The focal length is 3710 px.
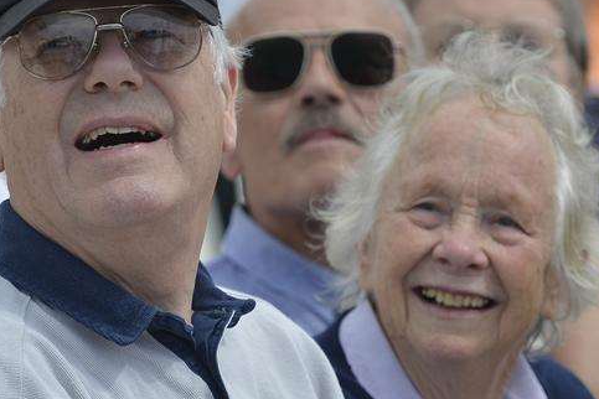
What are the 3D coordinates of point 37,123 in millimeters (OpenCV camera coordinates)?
(-342, -100, 4836)

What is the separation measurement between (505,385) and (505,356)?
10 centimetres

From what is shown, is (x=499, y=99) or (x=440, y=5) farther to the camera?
(x=440, y=5)

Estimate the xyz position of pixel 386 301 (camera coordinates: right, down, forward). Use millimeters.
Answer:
(143, 169, 6116)

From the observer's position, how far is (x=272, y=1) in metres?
7.34

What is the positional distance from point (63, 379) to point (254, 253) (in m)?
2.57

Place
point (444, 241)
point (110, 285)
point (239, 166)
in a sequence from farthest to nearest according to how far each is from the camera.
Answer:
1. point (239, 166)
2. point (444, 241)
3. point (110, 285)

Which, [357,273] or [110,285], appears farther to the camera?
[357,273]

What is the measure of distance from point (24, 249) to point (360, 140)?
2370 mm

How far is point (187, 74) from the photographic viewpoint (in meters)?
4.97

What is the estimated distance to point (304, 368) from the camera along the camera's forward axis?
534 centimetres

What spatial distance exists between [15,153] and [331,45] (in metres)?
2.35

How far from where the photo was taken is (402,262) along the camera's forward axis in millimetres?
6074

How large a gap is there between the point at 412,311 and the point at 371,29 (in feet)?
4.30

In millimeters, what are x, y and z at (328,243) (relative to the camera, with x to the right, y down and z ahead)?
(50, 77, 6462)

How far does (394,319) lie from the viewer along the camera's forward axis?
609cm

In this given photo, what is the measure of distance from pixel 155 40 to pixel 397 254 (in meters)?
1.29

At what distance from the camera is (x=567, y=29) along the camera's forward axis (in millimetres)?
8231

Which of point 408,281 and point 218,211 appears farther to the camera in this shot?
point 218,211

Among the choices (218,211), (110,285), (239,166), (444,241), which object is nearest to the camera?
(110,285)

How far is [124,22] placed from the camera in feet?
15.7

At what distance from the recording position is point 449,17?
8168mm

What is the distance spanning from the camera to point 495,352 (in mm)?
6109
